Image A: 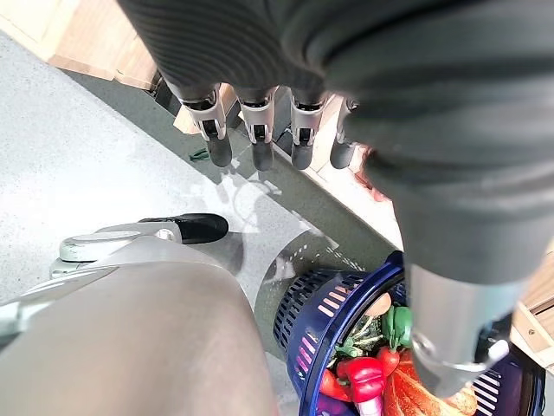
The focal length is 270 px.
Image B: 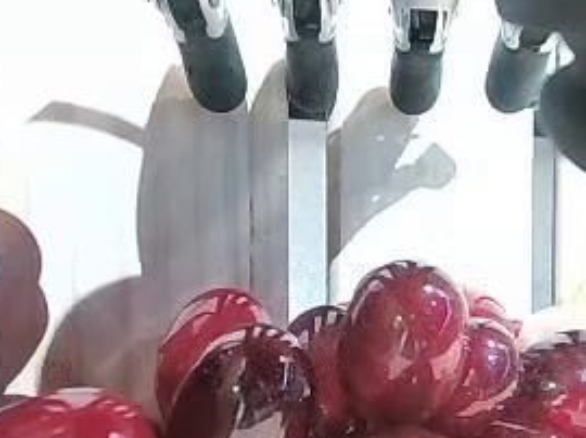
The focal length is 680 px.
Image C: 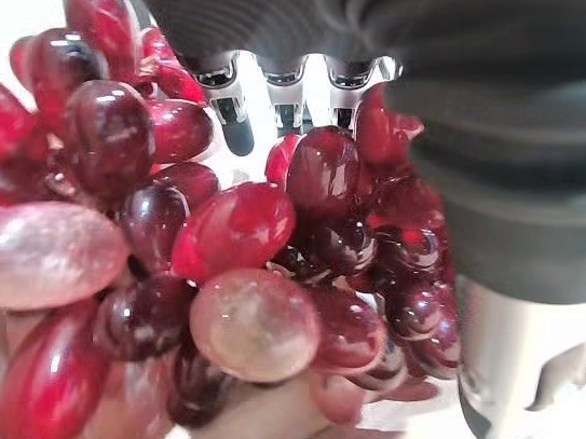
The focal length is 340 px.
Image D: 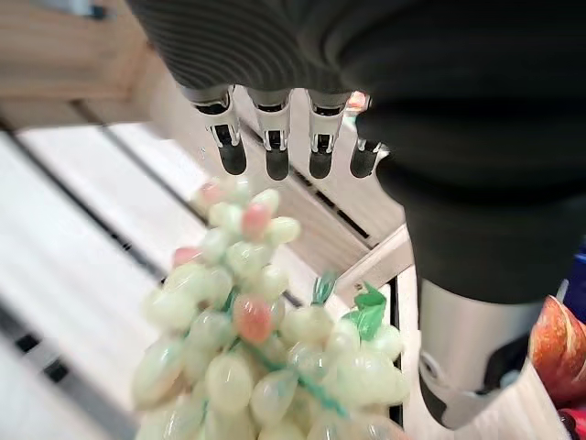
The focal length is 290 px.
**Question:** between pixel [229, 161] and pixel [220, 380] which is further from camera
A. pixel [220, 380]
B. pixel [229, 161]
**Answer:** B. pixel [229, 161]

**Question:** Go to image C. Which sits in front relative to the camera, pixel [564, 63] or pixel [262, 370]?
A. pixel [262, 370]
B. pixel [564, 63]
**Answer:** B. pixel [564, 63]

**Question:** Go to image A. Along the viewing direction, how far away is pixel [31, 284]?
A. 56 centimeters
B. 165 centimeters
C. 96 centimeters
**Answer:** A. 56 centimeters

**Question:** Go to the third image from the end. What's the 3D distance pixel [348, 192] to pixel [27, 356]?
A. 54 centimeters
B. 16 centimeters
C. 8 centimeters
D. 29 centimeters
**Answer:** C. 8 centimeters

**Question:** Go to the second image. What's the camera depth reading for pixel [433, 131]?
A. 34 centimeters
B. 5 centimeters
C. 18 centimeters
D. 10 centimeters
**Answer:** C. 18 centimeters

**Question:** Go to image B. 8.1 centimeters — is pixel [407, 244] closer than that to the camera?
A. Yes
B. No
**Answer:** B. No

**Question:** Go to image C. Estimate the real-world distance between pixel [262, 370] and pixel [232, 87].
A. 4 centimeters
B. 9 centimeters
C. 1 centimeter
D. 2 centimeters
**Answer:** B. 9 centimeters

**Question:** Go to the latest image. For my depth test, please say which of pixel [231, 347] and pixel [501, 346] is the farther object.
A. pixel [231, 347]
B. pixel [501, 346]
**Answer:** A. pixel [231, 347]

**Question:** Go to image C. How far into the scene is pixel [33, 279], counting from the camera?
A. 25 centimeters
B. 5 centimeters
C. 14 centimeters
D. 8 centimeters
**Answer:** D. 8 centimeters

